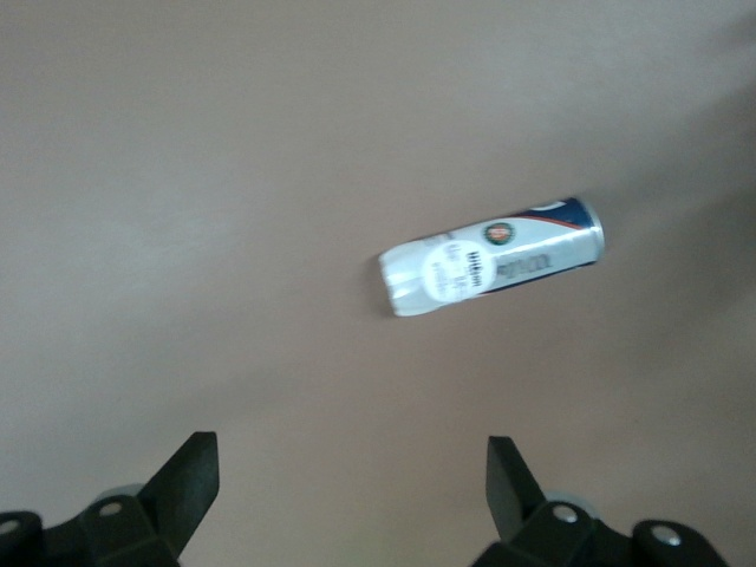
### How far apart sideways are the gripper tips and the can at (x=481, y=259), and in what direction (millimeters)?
106 millimeters to the right.

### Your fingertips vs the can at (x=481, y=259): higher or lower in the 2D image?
Lower.

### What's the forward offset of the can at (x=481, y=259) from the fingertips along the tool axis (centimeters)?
Approximately 28.5 centimeters.

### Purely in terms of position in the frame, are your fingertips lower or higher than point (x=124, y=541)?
Higher.

